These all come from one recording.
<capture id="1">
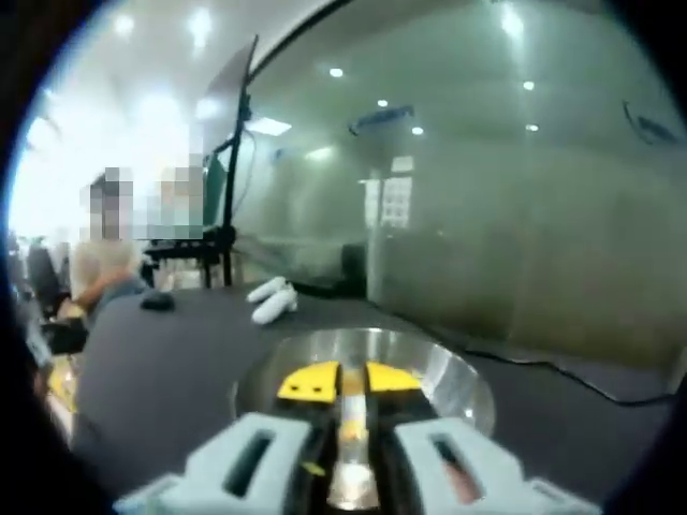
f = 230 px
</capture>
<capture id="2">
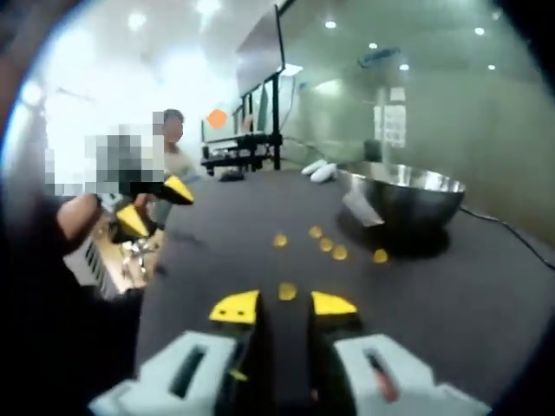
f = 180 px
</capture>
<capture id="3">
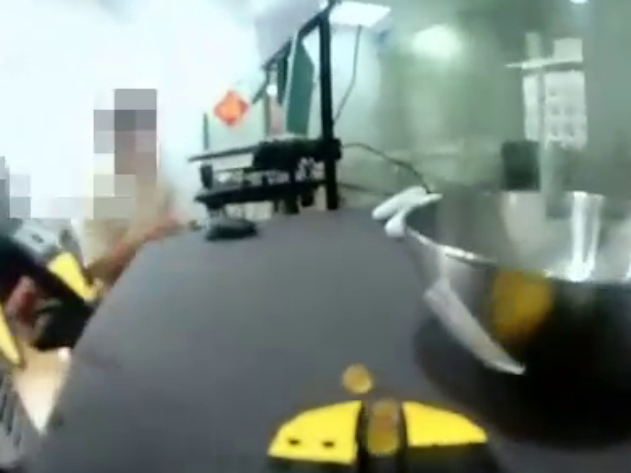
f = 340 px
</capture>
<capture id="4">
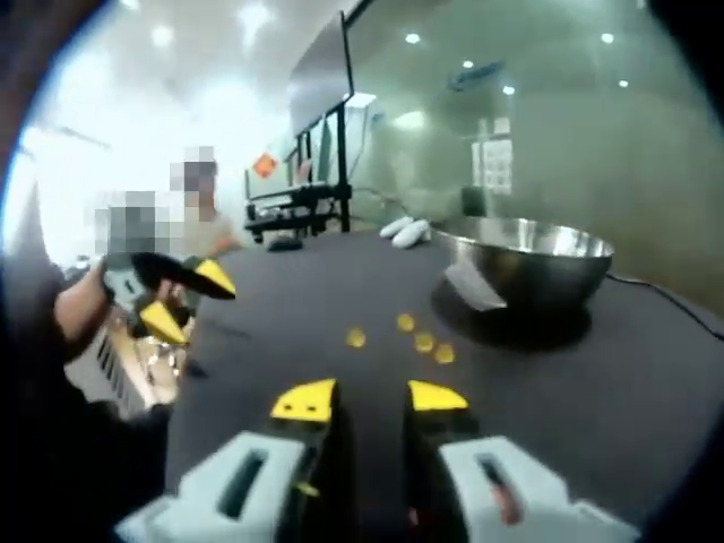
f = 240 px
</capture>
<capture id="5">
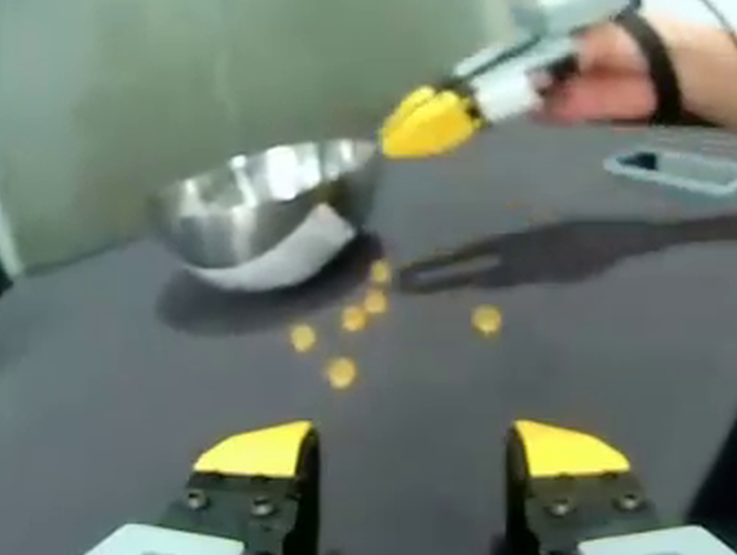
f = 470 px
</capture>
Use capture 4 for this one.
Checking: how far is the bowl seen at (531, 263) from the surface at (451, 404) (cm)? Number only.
10.7
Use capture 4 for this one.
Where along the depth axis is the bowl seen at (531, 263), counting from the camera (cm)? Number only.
13.1
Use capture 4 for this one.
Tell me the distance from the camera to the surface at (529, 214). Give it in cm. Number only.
52.3
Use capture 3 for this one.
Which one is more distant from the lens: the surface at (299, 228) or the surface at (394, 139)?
surface at (394, 139)
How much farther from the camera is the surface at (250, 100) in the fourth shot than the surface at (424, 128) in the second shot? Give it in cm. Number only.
193.3
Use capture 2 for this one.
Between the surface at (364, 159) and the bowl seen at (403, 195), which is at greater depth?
surface at (364, 159)
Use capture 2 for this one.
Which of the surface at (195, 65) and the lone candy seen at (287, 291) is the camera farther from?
surface at (195, 65)
